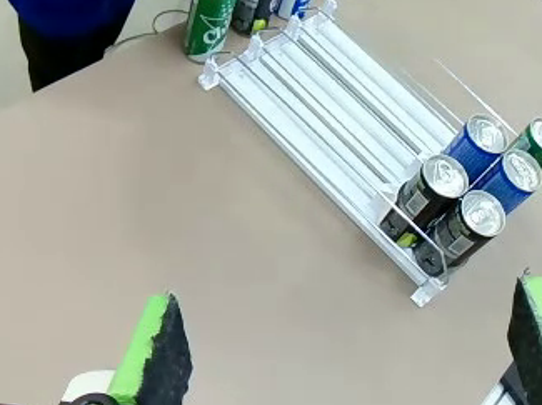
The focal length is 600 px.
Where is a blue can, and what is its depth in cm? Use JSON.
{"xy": [479, 144], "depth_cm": 61.9}
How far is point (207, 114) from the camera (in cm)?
71.2
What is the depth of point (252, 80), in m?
0.756
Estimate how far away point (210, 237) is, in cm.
62.5
